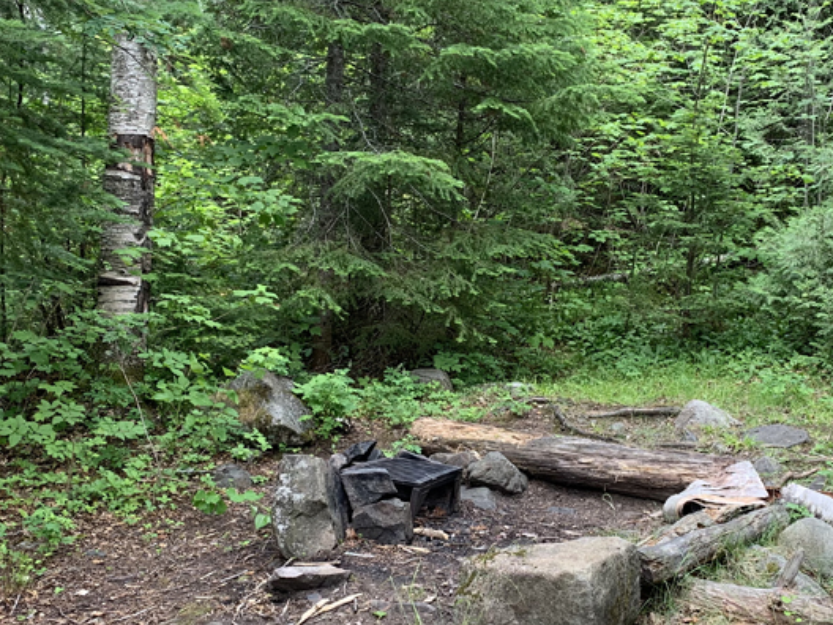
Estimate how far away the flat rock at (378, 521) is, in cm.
487.1
